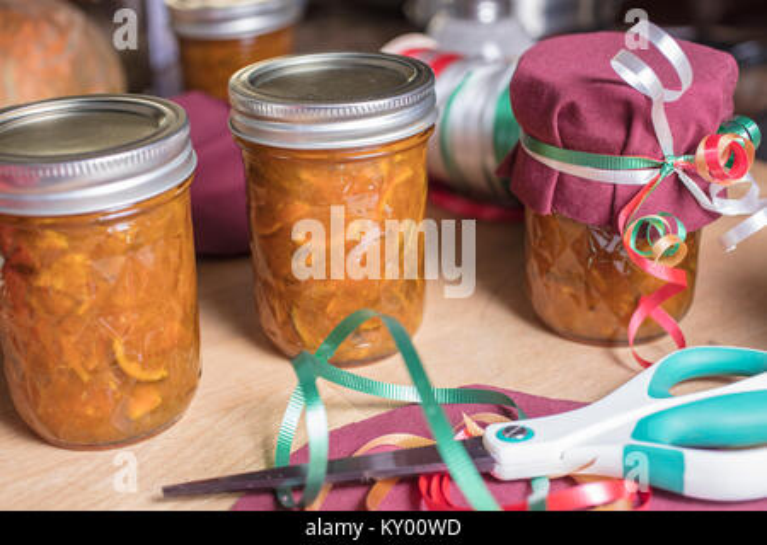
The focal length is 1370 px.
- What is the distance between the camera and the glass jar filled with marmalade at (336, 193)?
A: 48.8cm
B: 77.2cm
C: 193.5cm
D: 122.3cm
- A
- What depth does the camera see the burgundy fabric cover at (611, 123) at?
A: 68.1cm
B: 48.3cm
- B
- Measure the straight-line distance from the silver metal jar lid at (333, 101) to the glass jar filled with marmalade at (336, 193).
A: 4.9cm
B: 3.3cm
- B
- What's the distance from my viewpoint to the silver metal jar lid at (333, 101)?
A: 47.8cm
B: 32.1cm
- A
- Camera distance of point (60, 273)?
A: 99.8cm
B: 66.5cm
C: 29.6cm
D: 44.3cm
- D
